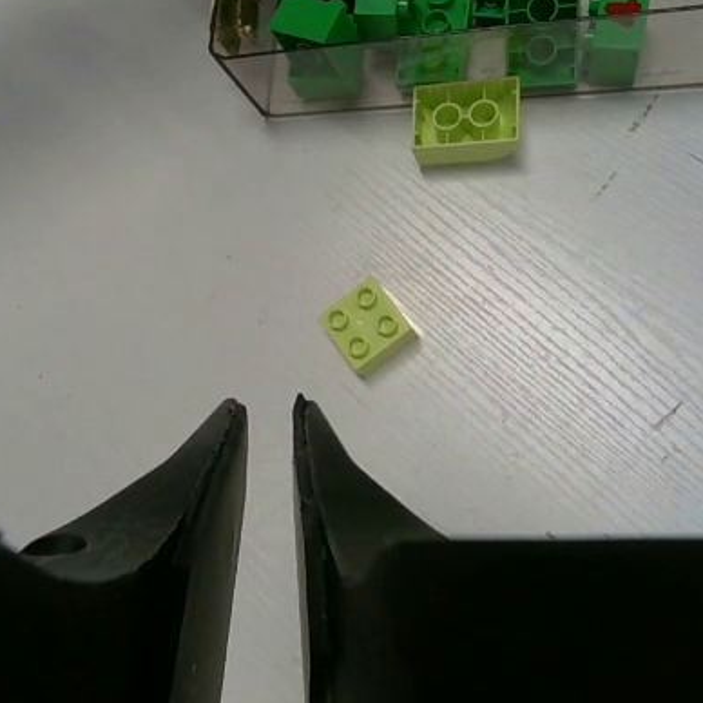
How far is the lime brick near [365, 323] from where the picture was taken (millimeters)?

Roughly 318 millimeters from the viewpoint.

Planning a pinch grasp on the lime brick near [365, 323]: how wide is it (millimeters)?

Best guess: 31 millimeters.

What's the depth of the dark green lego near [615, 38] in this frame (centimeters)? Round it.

28 centimeters, roughly.

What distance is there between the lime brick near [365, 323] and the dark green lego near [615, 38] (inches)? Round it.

approx 6 inches

